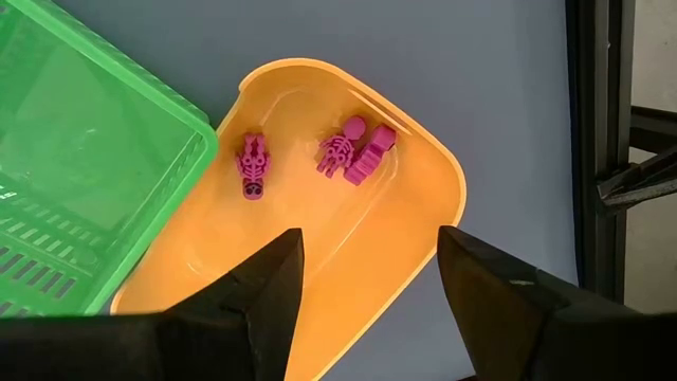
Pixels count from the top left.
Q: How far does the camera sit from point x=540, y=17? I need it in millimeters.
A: approx. 173 mm
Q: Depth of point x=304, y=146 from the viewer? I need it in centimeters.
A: approx. 18.5 cm
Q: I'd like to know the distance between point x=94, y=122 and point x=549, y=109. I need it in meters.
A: approx. 0.241 m
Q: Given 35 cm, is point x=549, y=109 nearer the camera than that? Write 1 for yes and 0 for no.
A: 1
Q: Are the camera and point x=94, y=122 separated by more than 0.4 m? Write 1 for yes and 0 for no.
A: 0
